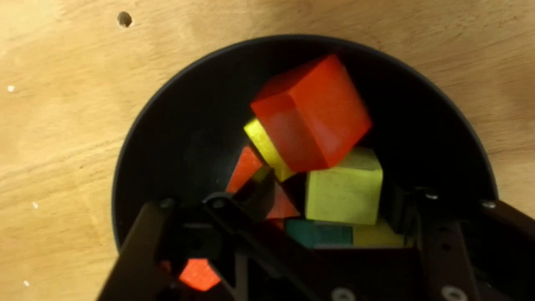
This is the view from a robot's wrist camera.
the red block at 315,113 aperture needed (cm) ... 4.4
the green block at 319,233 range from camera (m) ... 0.158
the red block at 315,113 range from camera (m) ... 0.125
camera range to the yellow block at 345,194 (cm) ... 14.5
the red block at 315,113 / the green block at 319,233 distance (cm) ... 6.7
